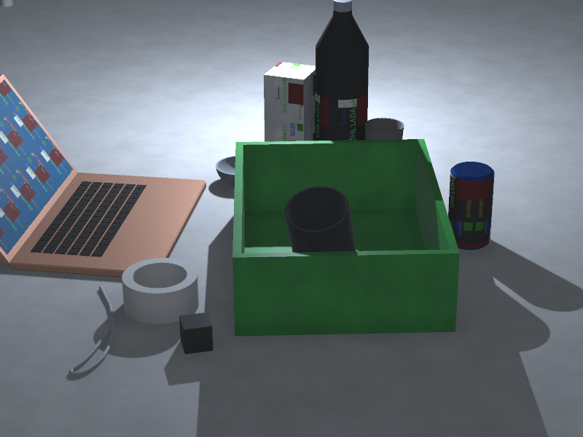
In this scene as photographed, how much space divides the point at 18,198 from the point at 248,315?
0.496 m

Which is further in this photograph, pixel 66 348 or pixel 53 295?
pixel 53 295

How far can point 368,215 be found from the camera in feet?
6.996

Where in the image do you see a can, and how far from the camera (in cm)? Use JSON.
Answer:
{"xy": [471, 204], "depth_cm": 198.8}

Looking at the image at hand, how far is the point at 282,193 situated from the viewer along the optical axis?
213.5 cm

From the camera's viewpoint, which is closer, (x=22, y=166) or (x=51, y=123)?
(x=22, y=166)

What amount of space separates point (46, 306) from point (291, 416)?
443 millimetres

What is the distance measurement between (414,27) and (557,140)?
2.357 feet

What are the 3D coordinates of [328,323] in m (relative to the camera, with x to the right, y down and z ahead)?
(0.050, 0.142, 1.794)

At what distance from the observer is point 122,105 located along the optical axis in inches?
102.14

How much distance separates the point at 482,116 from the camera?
2.529 meters

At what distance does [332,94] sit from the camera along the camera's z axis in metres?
2.175

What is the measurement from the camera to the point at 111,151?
2.388 meters

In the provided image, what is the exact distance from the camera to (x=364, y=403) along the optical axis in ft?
5.413

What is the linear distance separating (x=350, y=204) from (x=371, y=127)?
0.505 ft

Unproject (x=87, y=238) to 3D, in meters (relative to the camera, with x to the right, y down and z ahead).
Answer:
(-0.314, 0.031, 2.043)

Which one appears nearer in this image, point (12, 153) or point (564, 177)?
point (12, 153)

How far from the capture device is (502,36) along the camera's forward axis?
117.22 inches
